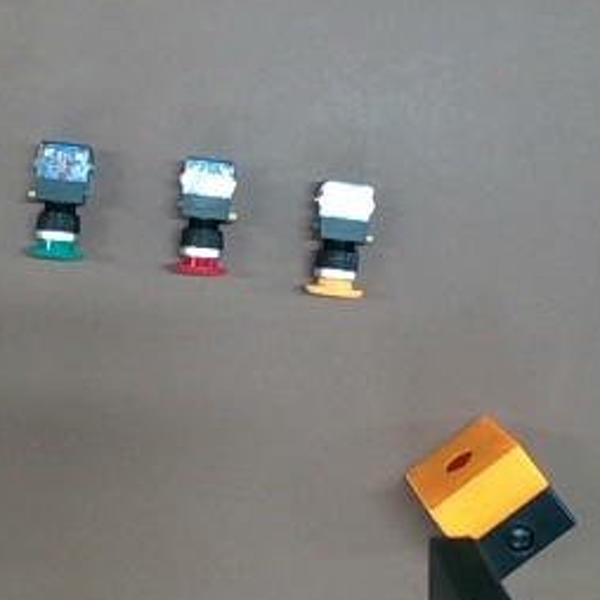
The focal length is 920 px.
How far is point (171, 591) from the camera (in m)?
0.653
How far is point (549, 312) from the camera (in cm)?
64.5
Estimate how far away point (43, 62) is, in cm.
63.2
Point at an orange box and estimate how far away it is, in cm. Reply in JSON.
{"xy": [480, 478], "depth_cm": 57.3}
